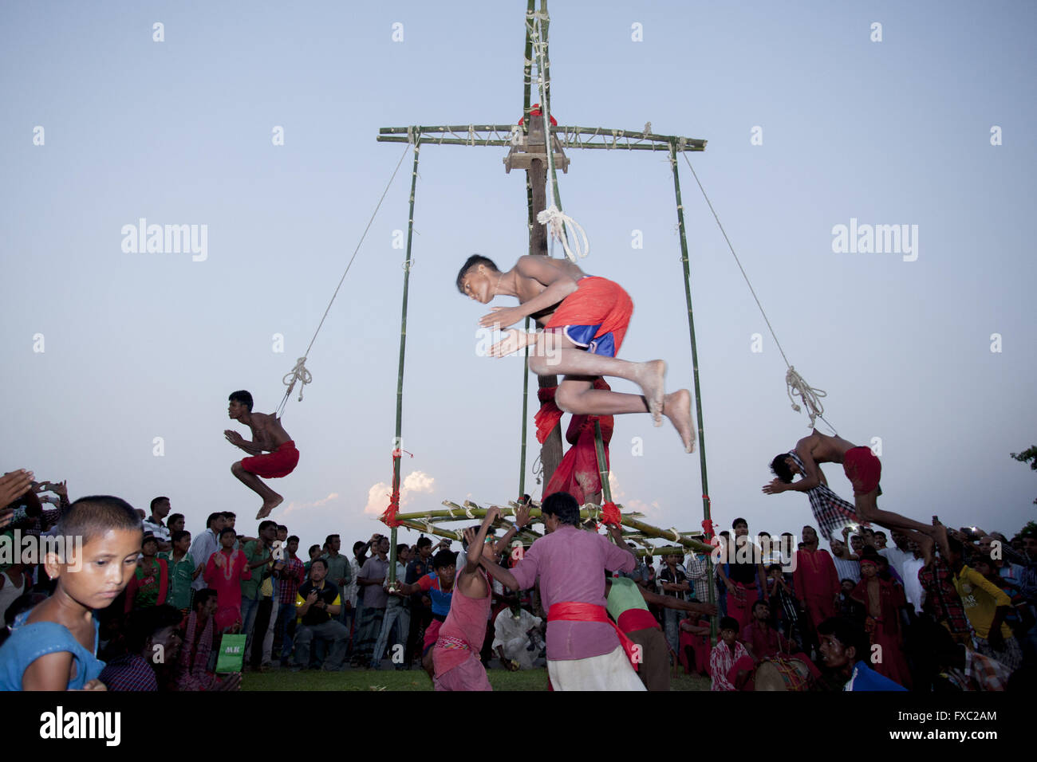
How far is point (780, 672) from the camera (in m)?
4.730
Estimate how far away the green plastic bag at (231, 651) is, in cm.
616.4
